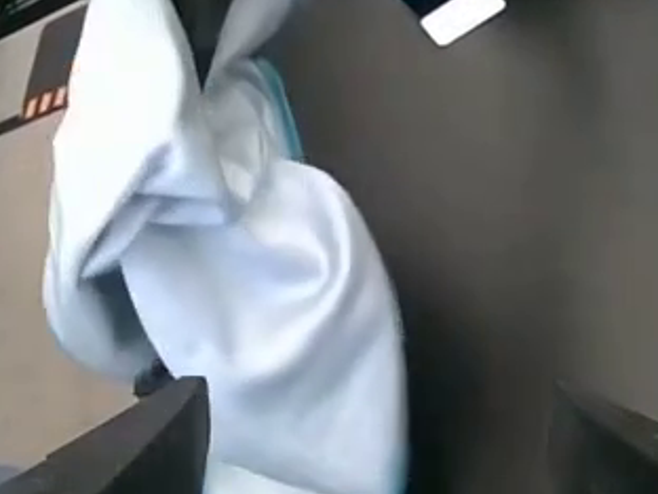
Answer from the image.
Prompt: Which of the two, the spot at (524, 26) or the spot at (192, 207), is further from the camera? Answer in a sentence.
Response: The spot at (524, 26) is the farther one.

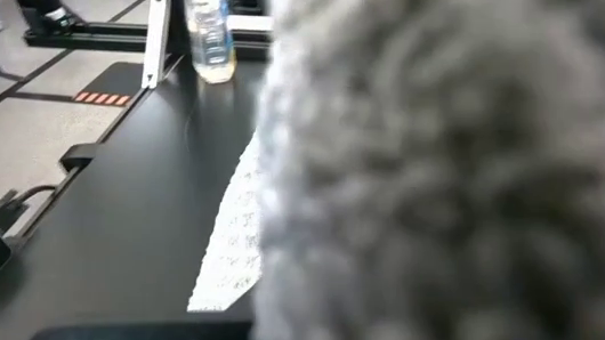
Prompt: Which of the two, the spot at (34, 179) or the spot at (14, 241), is further from the camera? Answer in a sentence.
Response: The spot at (34, 179) is the farther one.

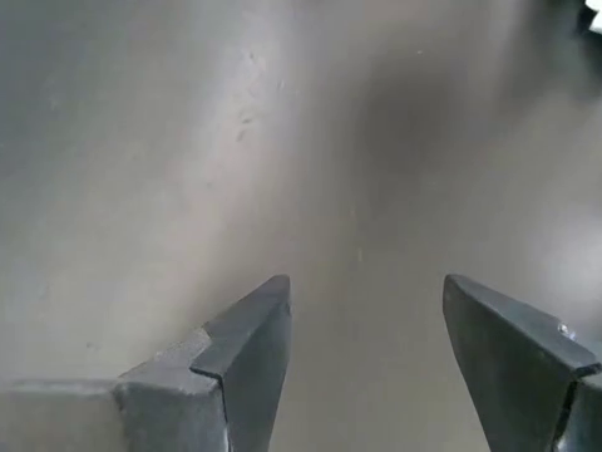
Prompt: Which of the two, the spot at (363, 107) or the spot at (59, 324), is further from the camera? Answer in a sentence.
Response: The spot at (363, 107) is the farther one.

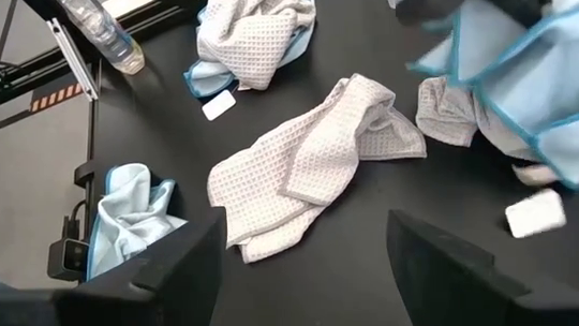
Prompt: Which of the two, the spot at (517, 28) or the spot at (1, 5), is further from the camera? Answer in a sentence.
Response: The spot at (1, 5) is the farther one.

